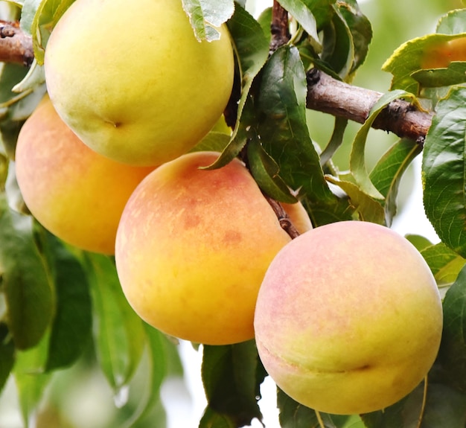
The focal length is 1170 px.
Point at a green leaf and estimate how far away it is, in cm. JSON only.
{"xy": [248, 71], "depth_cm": 43.4}
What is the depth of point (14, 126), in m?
0.527
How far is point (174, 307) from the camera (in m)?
0.425
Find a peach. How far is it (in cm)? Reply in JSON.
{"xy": [197, 248], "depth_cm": 42.2}
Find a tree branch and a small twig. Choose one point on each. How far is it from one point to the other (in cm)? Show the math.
Tree branch: pixel (362, 104), depth ~ 44.5 cm
Small twig: pixel (283, 217), depth ~ 44.4 cm
Difference across the image ~ 5.3 cm
Depth difference = 44.5 - 44.4 = 0.1 cm
Distance = sqrt(difference across the image**2 + depth difference**2) = sqrt(5.3**2 + 0.1**2) = 5.3 cm
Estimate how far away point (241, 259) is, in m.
0.423
